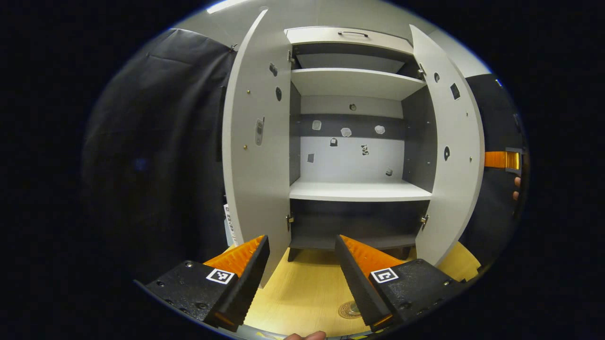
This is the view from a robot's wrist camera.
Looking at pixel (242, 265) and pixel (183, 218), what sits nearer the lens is pixel (242, 265).
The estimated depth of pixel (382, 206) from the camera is 618 millimeters.
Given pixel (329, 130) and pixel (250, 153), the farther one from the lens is pixel (329, 130).
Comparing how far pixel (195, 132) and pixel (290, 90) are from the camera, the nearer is pixel (290, 90).
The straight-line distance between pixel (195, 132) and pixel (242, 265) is 739 millimeters.
